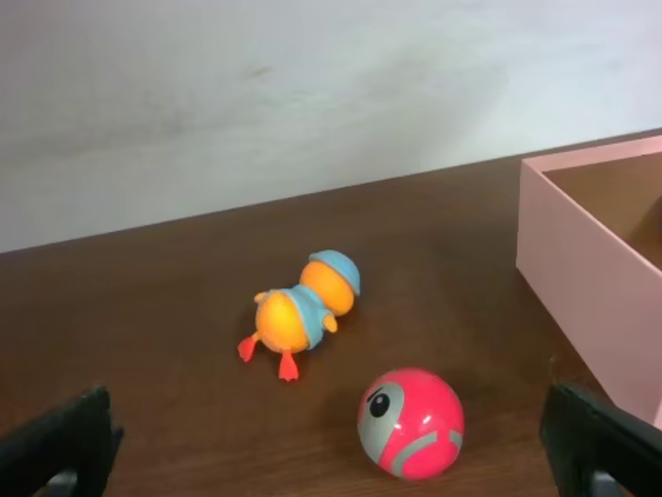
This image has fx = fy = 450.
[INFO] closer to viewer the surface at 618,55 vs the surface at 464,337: surface at 464,337
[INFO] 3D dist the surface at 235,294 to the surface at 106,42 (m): 0.341
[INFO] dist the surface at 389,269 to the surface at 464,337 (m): 0.116
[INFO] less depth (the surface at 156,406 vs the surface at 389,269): surface at 156,406
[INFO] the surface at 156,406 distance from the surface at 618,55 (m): 0.663
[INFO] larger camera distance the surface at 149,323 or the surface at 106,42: surface at 106,42
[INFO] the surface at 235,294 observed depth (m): 0.447
